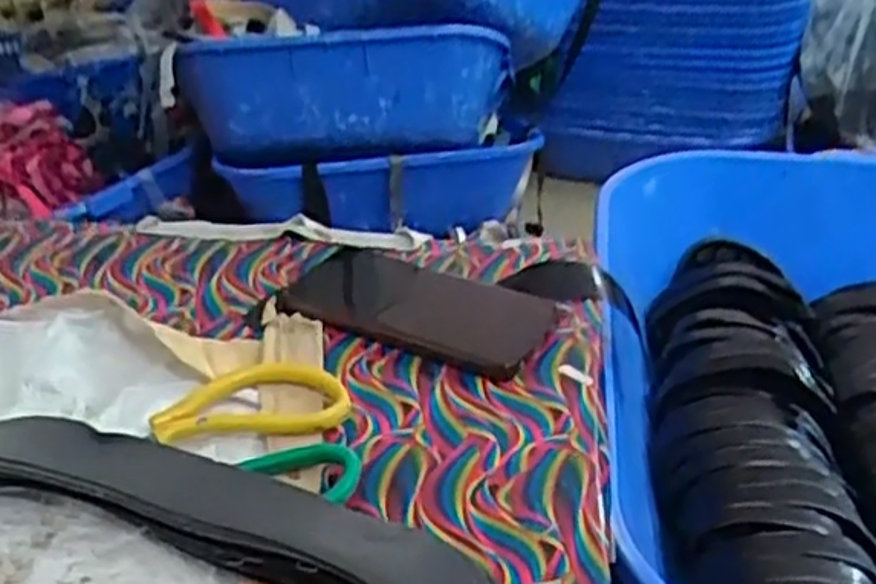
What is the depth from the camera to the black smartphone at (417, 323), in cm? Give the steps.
Edge pixels: (306, 271), (540, 346)
Real size parallel to the image plane: about 15.3 cm
Apparent size = sqrt((540 - 306)^2 + (346 - 271)^2) = 246 px
Focal length: about 930 px
Distance from the camera = focal length * real size / apparent size = 930 * 15.3 / 246 = 57.8 cm
